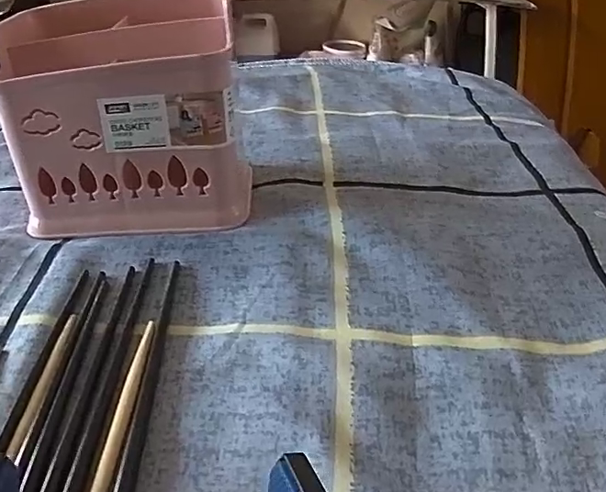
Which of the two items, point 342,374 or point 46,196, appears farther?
point 46,196

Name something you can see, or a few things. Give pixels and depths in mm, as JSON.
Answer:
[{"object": "pink basket", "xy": [126, 141], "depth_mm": 317}, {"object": "blue-grey checked cloth", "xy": [465, 407], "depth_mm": 227}]

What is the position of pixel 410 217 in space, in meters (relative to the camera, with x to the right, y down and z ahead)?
(0.069, -0.019, 0.353)

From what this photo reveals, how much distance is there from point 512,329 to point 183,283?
0.174 m

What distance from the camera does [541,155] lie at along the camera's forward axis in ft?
1.463

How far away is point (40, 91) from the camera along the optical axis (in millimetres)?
293

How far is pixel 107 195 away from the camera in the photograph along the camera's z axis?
1.105 ft

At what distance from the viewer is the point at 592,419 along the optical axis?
0.720ft

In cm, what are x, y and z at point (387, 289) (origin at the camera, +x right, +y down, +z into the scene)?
(4.4, 2.1, 29.0)

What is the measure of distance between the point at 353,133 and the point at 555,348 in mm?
270

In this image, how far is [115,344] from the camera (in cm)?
25.3

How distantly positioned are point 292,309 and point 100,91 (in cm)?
16.1

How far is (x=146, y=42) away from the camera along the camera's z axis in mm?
327

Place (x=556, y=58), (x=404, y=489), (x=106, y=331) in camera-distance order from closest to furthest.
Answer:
1. (x=404, y=489)
2. (x=106, y=331)
3. (x=556, y=58)

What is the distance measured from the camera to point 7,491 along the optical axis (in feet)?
0.296

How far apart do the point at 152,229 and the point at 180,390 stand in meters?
0.142

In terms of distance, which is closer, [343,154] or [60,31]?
[60,31]

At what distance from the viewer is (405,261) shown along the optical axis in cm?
31.0
